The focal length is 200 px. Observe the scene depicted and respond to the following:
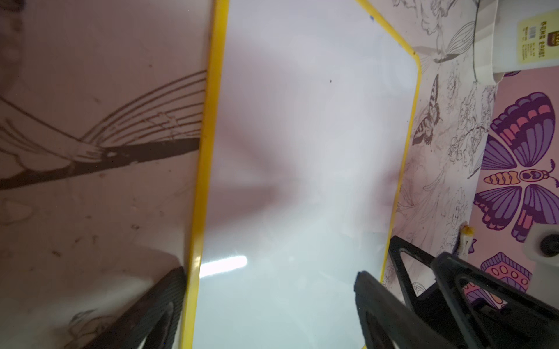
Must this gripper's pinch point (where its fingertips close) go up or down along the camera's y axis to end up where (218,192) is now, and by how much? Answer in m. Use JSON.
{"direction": "up", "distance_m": 0.040}

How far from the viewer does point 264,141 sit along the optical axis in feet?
0.358

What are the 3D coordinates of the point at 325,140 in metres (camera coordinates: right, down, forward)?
(0.038, -0.020, 0.135)

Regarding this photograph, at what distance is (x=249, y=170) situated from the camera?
0.352ft

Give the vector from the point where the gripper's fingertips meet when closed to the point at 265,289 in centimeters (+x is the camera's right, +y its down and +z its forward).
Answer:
(-0.3, 2.1, 3.1)

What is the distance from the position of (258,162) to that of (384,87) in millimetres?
133

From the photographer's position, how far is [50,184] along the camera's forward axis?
6.6 cm

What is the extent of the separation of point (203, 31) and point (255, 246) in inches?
4.15

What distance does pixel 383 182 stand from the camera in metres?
0.191

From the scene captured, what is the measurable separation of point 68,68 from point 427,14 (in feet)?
0.918

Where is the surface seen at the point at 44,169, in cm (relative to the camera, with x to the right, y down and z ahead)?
(-7.5, 0.0, 6.5)

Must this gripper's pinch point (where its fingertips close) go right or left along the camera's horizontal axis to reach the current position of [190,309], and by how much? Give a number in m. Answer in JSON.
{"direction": "left", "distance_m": 0.041}

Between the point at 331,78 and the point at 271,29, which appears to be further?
the point at 331,78

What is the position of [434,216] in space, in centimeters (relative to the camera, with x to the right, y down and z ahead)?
(25.5, 6.6, 30.4)

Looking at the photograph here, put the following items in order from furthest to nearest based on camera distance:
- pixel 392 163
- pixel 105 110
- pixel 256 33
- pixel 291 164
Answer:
pixel 392 163, pixel 291 164, pixel 256 33, pixel 105 110

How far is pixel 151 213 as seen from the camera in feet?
0.277

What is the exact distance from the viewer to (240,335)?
121 mm

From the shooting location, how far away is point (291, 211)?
0.129 meters

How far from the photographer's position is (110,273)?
0.079m

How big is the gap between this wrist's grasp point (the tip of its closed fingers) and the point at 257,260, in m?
0.025

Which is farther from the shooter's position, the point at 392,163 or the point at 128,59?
the point at 392,163

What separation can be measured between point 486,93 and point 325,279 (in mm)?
466

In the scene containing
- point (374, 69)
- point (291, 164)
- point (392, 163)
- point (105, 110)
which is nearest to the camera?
point (105, 110)

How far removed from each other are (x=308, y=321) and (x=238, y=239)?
0.337 ft

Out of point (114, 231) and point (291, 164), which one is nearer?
point (114, 231)

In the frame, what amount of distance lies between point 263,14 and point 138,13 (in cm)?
5.5

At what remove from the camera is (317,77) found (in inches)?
4.81
